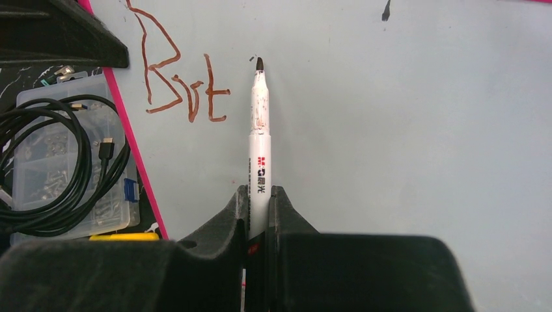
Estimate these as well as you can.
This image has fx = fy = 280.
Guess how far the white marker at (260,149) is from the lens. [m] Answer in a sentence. The distance from the camera to the white marker at (260,149) is 0.118 m.
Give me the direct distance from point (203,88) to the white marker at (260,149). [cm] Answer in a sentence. The direct distance between point (203,88) and the white marker at (260,149) works out to 5.8 cm.
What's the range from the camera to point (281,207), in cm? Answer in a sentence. The distance from the camera to point (281,207) is 10.7 cm.
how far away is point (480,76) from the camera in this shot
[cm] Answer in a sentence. The distance between the lens and point (480,76) is 13.1 cm.
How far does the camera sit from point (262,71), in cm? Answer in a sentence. Relative to the camera, point (262,71) sits at a depth of 12.8 cm.
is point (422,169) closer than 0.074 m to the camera No.
